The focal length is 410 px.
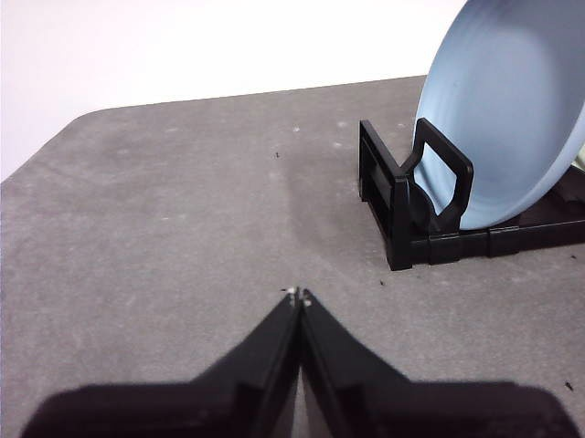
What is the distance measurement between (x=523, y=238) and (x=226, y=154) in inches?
13.55

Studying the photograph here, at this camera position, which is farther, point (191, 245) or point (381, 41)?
point (381, 41)

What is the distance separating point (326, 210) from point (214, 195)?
12.3 cm

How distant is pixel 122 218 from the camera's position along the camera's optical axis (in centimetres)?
41.0

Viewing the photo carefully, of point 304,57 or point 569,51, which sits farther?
point 304,57

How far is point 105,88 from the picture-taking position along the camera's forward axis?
2.289 feet

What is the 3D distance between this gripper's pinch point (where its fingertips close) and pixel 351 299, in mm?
176

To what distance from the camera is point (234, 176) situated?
1.530 feet

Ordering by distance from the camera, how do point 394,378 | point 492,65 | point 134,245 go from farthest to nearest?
point 134,245
point 492,65
point 394,378

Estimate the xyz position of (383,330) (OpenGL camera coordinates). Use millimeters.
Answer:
(54, -72, -268)

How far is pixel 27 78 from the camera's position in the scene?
2.227ft

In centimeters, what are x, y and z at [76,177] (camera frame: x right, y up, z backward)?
(-26.7, 5.0, -49.9)

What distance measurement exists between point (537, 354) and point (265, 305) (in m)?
0.172

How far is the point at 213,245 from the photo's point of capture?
36.0cm

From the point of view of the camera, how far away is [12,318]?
0.306 m

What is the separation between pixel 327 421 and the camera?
8.3 centimetres

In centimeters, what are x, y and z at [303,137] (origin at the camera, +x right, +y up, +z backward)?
(0.6, 10.8, -54.2)

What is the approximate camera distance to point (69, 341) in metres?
0.283

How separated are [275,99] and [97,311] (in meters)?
0.472

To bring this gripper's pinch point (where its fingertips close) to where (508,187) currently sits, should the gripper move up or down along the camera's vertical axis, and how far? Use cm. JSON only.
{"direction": "up", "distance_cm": 5.3}

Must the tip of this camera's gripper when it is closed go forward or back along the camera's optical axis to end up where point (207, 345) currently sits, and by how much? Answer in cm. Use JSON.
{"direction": "forward", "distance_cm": 14.6}

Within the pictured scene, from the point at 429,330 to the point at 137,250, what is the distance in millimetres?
248

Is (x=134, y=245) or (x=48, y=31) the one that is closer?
(x=134, y=245)

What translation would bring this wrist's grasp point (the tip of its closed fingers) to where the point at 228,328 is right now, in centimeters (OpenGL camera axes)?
(-4.9, -4.4, -15.7)

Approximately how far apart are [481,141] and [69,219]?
39.3 centimetres

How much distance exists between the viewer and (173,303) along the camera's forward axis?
1.000 ft

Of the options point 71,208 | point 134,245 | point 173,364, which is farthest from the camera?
point 71,208
